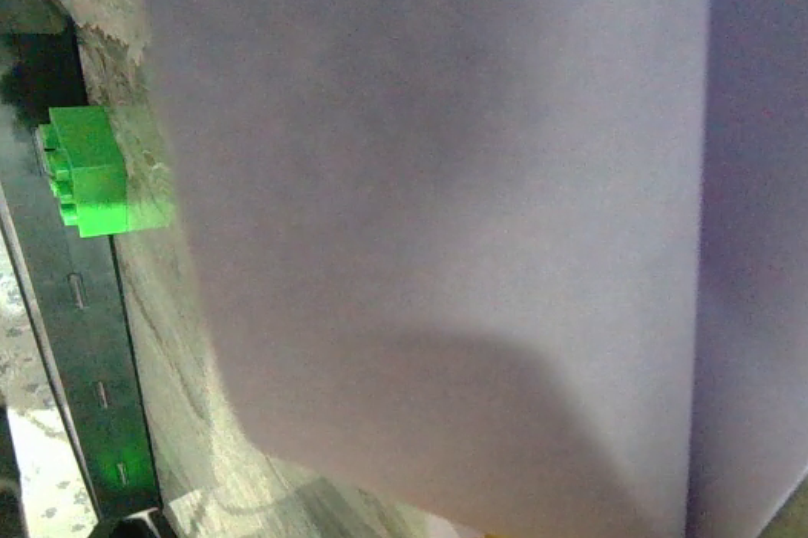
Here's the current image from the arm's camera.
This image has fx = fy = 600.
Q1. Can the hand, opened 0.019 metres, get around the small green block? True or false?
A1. False.

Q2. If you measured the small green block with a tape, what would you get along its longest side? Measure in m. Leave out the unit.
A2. 0.055

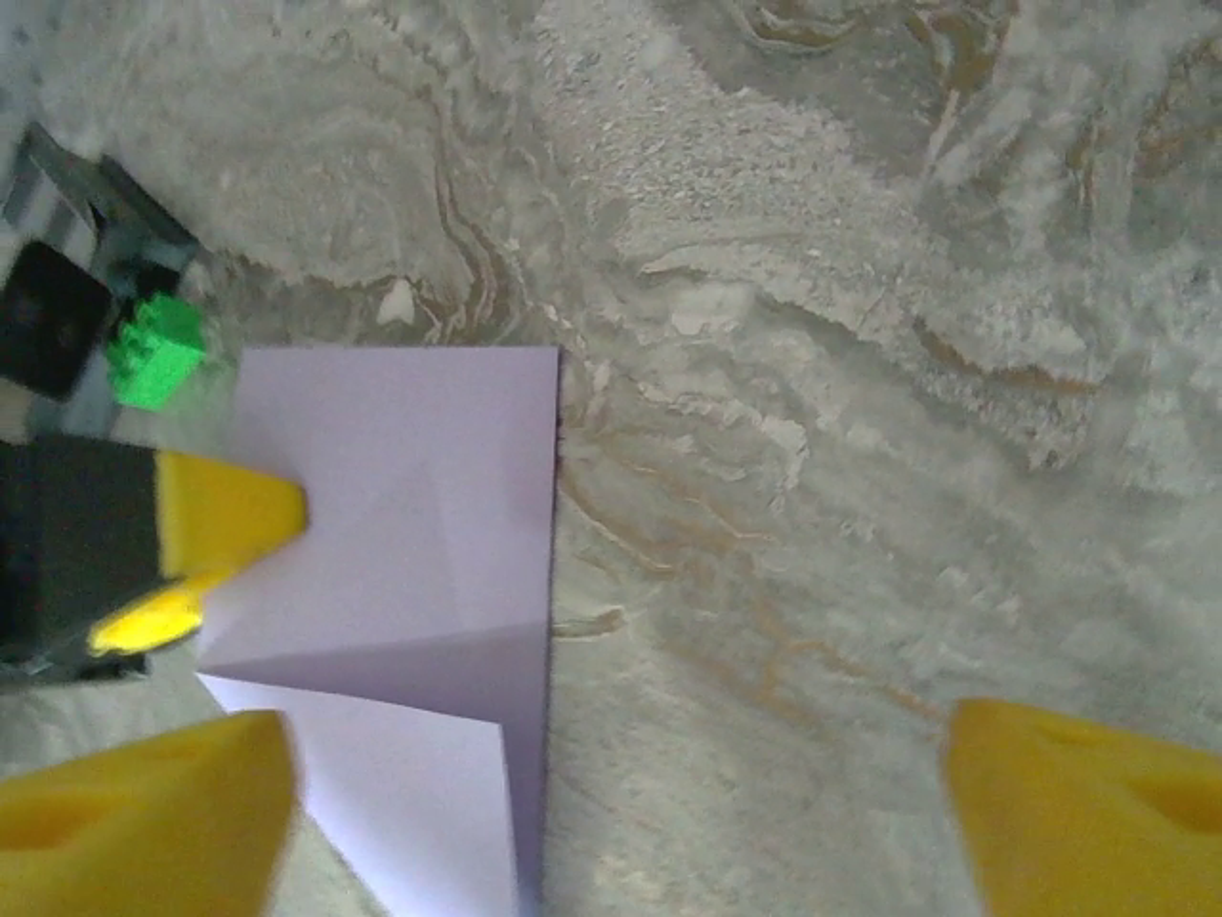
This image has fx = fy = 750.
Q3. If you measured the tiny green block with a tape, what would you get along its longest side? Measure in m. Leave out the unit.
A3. 0.058

